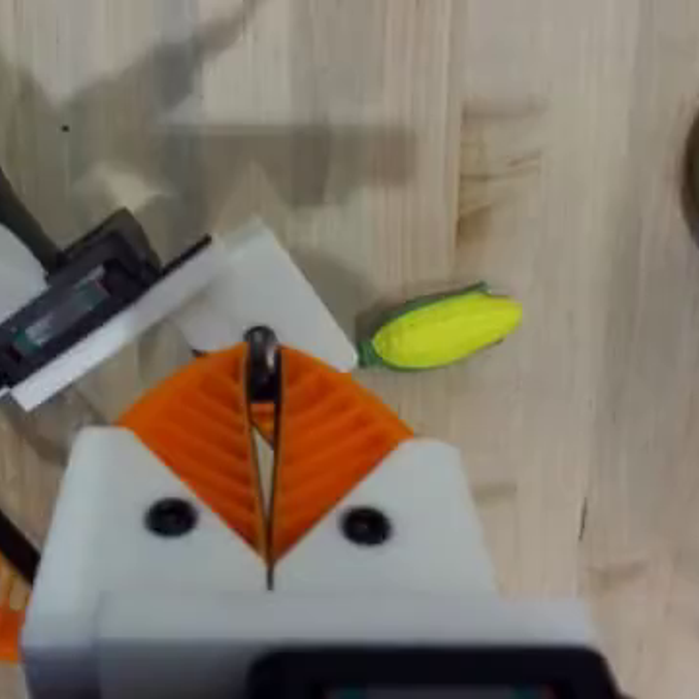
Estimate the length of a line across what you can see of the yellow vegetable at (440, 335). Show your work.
Actual span: about 3.8 cm
Edges: (431, 295), (447, 363)
Span in pixels = sqrt((447 - 431)^2 + (363 - 295)^2) = 70 px
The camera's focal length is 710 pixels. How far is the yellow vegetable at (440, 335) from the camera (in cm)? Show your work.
Depth = focal length * actual span / span in pixels = 710 * 3.8 / 70 = 38.5 cm
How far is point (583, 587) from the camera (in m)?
0.458
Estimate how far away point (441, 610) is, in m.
0.100
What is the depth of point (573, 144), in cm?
38.8
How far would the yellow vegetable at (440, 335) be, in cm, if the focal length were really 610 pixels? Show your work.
Depth = focal length * actual span / span in pixels = 610 * 3.8 / 70 = 33.1 cm
